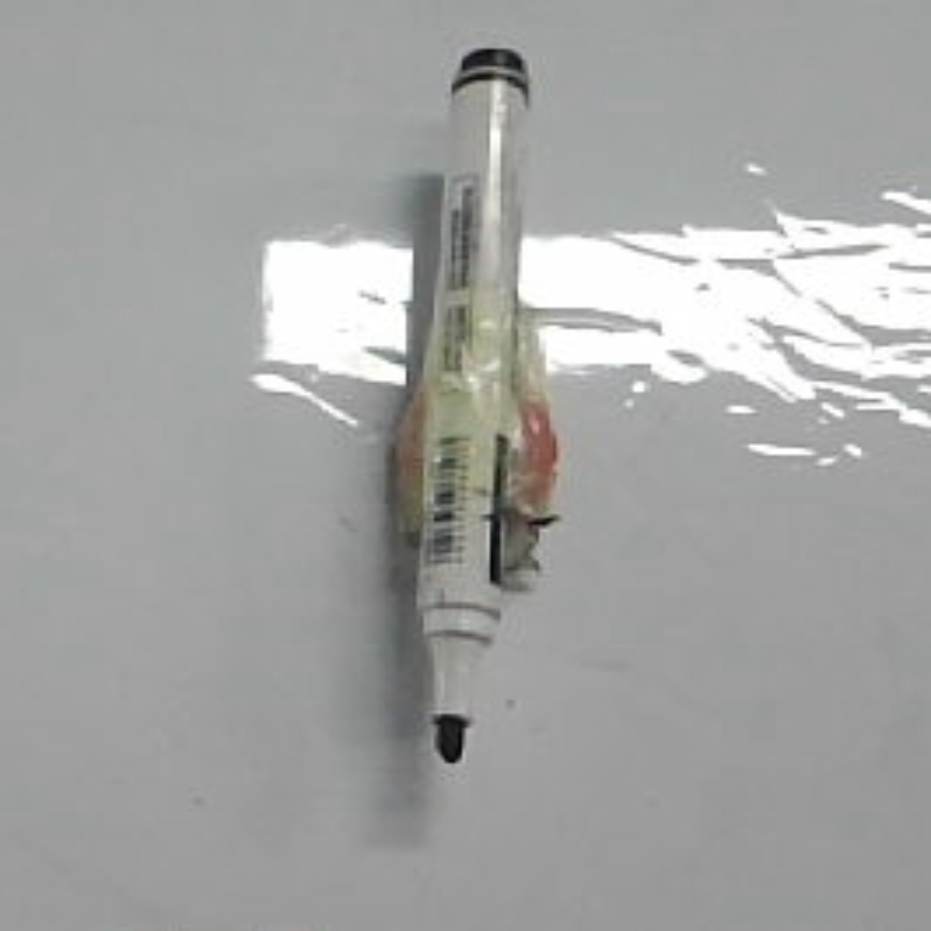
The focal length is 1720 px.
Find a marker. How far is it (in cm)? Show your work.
Position in the image: (477, 453)
Edge pixels: (411, 406), (547, 406)
Size in the image = 547 - 411 = 136 px
Physical size: about 2.5 cm
Depth = focal length * physical size / size in the image = 1720 * 2.5 / 136 = 31.6 cm
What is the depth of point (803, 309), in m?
0.34
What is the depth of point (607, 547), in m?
0.33
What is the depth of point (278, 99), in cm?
35.1
